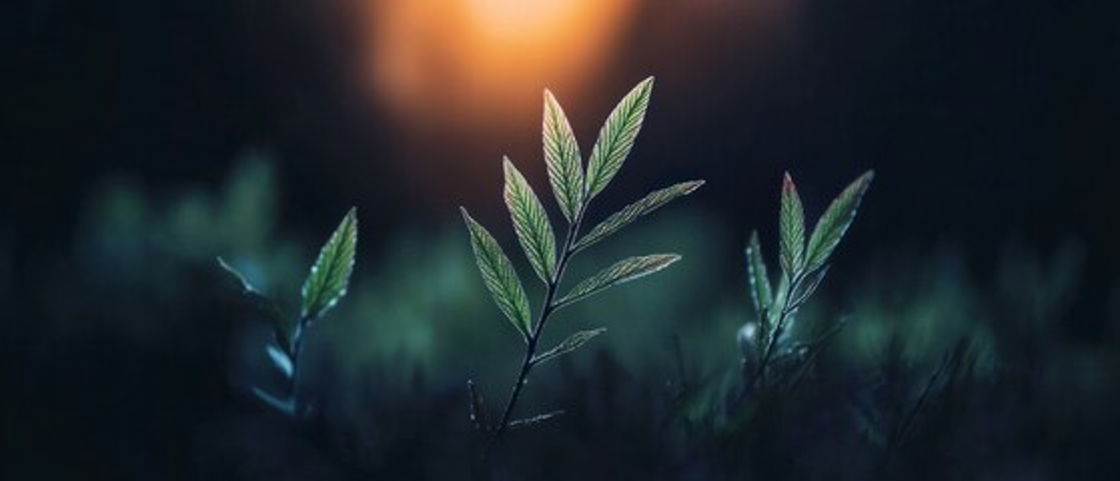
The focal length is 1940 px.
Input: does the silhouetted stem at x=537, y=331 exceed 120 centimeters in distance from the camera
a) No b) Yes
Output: a
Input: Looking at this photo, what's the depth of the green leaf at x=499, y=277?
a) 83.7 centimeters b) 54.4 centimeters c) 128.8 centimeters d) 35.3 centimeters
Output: b
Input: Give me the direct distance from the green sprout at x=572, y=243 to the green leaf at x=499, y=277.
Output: 2.3 centimeters
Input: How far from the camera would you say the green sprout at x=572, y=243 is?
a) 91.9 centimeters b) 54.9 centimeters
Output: b
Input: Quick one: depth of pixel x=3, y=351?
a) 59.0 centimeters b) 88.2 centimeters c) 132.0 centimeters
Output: a
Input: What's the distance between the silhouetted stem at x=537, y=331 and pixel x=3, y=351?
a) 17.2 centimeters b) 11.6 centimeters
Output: a
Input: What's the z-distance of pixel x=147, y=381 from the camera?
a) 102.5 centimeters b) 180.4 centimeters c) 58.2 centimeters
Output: c
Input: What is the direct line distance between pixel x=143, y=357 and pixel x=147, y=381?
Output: 1.6 centimeters
